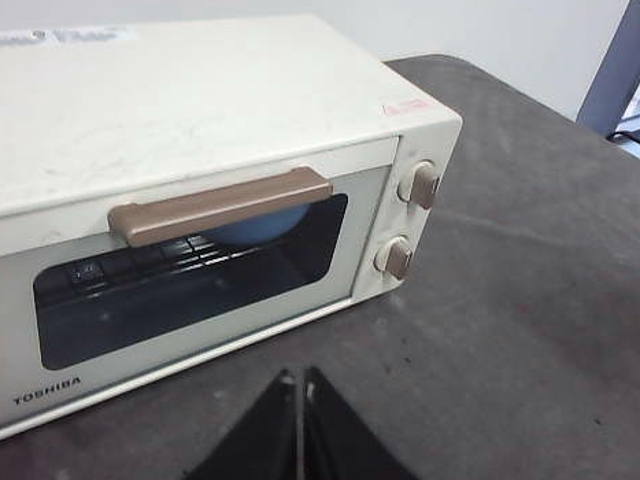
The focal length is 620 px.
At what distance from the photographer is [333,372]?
0.52 metres

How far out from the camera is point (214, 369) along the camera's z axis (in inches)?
19.67

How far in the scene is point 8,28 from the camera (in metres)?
0.70

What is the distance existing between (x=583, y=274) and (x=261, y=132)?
1.548 feet

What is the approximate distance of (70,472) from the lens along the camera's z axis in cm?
41.0

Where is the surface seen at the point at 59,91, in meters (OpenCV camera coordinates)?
(-0.164, -0.094, 0.389)

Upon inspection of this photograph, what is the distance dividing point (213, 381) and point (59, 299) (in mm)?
167

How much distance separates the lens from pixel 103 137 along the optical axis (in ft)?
1.17

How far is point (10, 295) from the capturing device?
0.33 metres

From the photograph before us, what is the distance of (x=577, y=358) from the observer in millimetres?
601

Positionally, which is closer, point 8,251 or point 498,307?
point 8,251

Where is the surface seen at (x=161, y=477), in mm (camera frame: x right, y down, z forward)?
(-108, 161, 420)

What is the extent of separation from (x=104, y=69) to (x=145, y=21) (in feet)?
1.38

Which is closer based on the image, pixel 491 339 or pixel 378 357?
pixel 378 357

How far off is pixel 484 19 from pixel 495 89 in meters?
0.23

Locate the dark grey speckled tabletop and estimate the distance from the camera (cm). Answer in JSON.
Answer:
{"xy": [565, 362], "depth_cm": 59.4}

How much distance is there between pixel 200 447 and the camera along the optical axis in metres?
0.44

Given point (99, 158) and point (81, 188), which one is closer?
point (81, 188)
